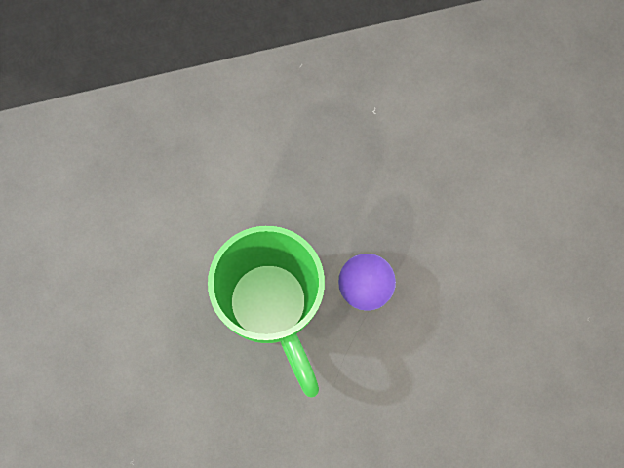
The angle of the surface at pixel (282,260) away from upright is 7°.
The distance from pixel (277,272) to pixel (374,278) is 8.0 centimetres.
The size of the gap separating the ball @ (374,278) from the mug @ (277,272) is 2.0 centimetres.
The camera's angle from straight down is 17°.
